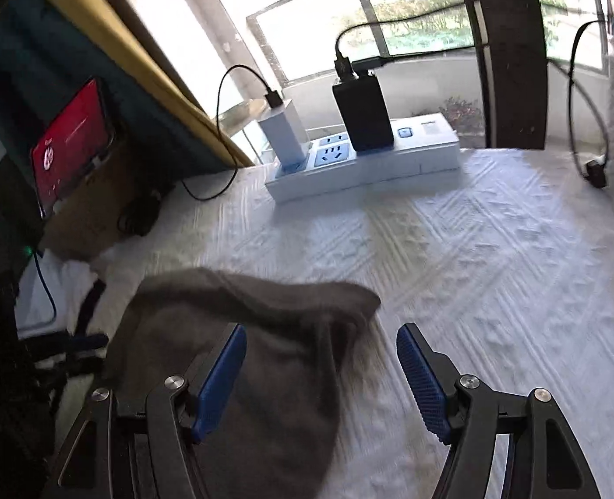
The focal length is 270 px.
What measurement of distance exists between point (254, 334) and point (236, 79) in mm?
1939

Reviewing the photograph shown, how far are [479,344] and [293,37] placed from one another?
6.477 ft

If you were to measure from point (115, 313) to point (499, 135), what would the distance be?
0.507 m

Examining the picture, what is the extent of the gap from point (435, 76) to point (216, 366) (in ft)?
5.298

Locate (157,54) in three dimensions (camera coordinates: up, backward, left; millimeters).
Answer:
(261, -247, 204)

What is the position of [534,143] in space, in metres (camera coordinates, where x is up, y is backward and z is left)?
(0.119, -0.197, -0.244)

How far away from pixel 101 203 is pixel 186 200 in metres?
0.153

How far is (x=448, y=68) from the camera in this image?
106.5 cm

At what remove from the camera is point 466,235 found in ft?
0.528

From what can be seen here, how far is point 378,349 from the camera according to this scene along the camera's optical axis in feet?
0.461

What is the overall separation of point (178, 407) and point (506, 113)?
33.5 centimetres

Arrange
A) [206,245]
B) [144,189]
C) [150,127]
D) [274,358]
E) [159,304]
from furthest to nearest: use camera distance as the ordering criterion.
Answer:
[144,189], [150,127], [206,245], [159,304], [274,358]

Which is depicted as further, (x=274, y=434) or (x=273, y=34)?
(x=273, y=34)

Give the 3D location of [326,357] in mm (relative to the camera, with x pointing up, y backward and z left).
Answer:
(-54, -127, -10)

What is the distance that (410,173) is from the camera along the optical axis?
0.217 metres

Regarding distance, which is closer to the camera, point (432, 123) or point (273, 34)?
point (432, 123)

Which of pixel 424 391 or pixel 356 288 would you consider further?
pixel 356 288

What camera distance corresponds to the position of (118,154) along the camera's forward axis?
348 mm

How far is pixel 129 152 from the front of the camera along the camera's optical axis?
0.374 m

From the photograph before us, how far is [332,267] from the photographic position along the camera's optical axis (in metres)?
0.193

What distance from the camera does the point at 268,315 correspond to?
0.158 meters

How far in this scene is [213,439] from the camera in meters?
0.119

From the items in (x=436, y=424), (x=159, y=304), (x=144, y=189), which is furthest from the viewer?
(x=144, y=189)
